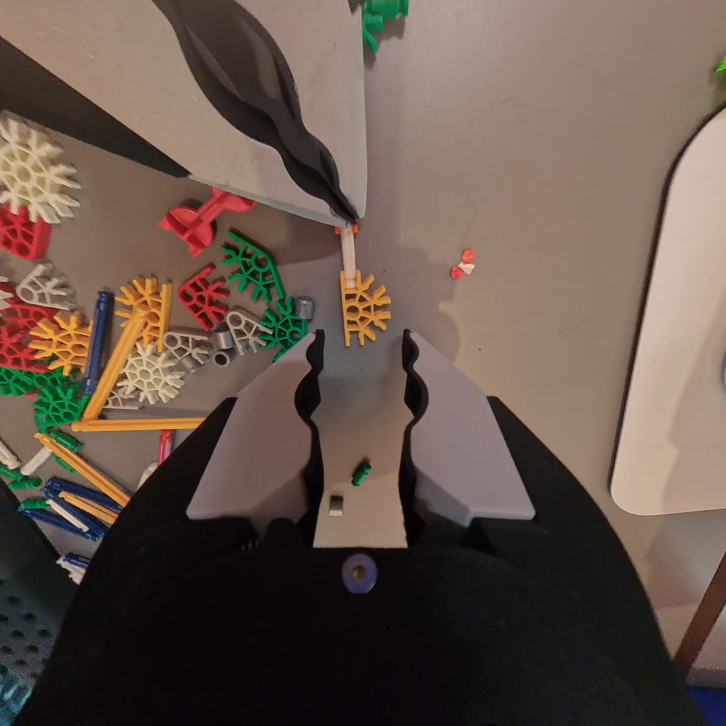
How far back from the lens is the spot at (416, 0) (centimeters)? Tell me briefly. Roughly 11.1 centimetres from the viewpoint.
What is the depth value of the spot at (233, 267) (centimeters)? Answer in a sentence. I'd say 15.1 centimetres.
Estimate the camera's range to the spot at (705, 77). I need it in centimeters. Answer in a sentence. That's 11.7 centimetres.
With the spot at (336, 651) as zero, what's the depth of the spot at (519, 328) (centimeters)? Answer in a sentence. The spot at (519, 328) is 11.8 centimetres farther back.
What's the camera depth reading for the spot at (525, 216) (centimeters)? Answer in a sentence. That's 13.9 centimetres.
